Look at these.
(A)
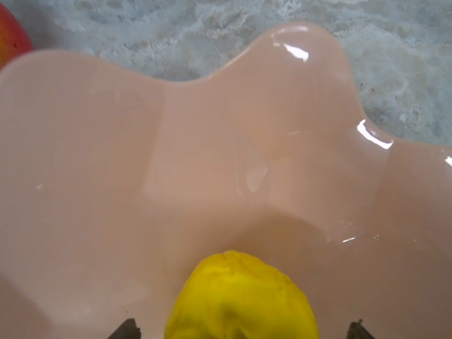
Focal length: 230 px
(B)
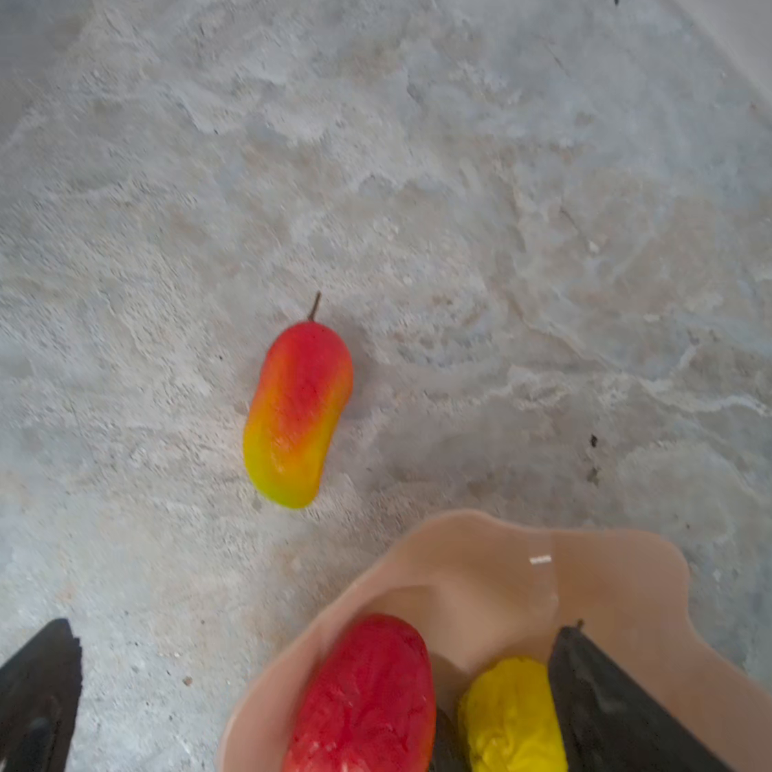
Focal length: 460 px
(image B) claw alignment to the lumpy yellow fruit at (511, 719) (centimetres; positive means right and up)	7.5, -11.9
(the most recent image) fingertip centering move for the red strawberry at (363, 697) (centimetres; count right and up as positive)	1.2, -9.1
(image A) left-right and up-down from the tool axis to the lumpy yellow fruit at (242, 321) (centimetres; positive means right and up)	-0.3, 1.5
